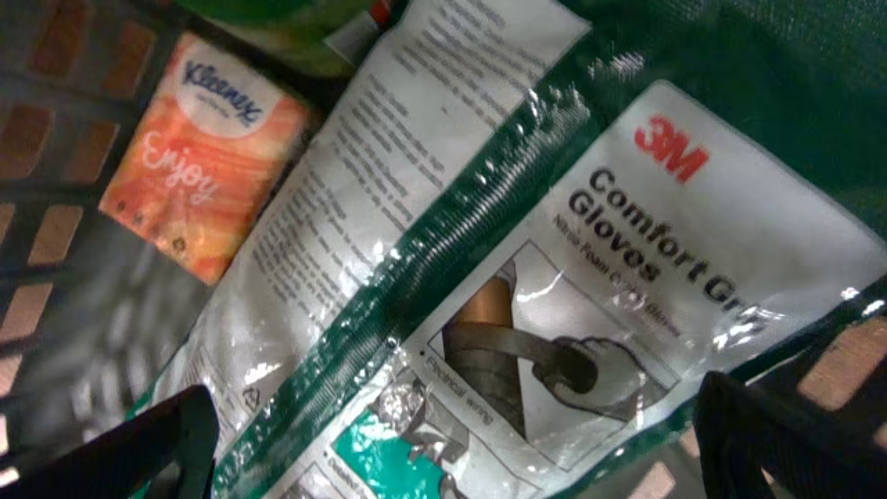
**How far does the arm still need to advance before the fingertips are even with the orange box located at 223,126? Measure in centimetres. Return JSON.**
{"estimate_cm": 8.2}

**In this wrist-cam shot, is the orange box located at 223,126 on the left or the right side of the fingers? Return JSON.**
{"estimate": "left"}

